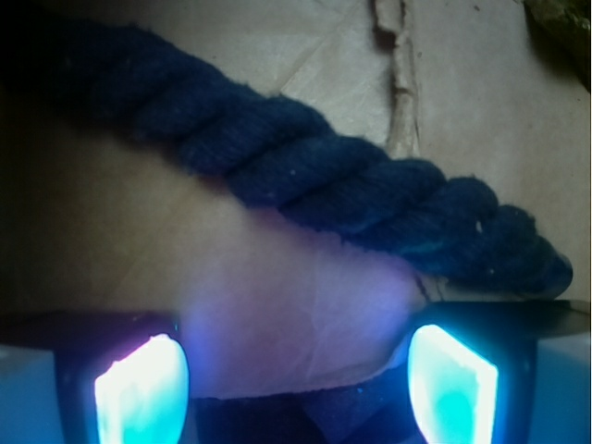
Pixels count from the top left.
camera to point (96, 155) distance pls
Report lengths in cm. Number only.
8.6

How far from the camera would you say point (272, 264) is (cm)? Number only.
8.8

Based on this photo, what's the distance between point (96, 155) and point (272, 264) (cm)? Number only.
6.0

